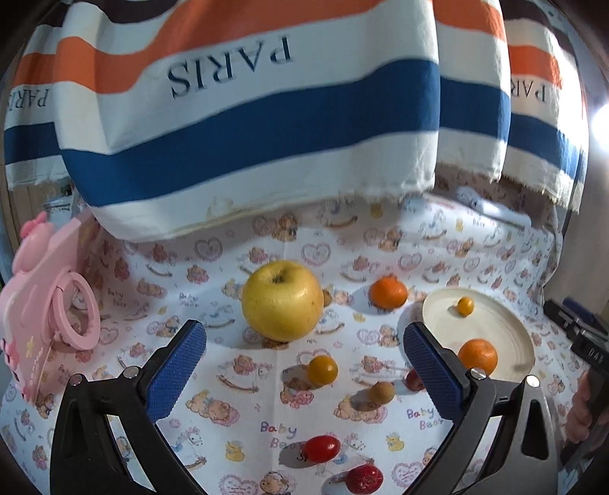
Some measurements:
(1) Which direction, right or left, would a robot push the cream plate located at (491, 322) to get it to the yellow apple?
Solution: Left.
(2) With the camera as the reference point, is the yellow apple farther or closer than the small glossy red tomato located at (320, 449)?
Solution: Farther.
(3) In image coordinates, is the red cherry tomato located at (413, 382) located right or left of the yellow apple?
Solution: Right.
